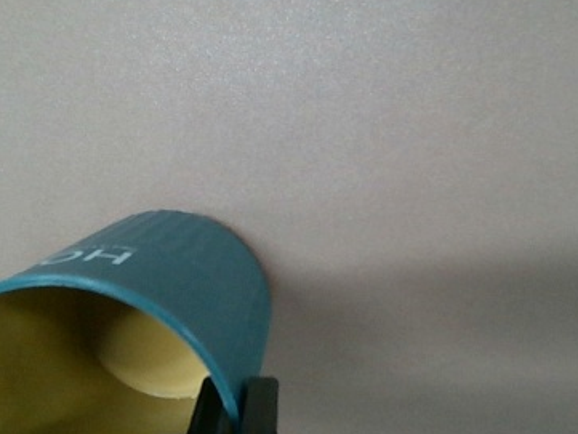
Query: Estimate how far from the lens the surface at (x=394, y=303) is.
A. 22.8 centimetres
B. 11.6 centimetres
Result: A. 22.8 centimetres
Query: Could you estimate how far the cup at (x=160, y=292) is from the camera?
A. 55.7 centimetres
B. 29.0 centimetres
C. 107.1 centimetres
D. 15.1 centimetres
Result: D. 15.1 centimetres
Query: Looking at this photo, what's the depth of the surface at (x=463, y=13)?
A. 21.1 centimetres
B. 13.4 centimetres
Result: A. 21.1 centimetres
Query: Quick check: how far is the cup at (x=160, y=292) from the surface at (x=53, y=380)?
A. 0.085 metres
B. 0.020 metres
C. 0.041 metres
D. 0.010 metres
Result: A. 0.085 metres
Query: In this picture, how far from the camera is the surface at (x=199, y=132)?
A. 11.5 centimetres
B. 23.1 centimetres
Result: B. 23.1 centimetres
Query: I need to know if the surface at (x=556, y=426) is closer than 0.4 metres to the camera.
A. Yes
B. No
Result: A. Yes
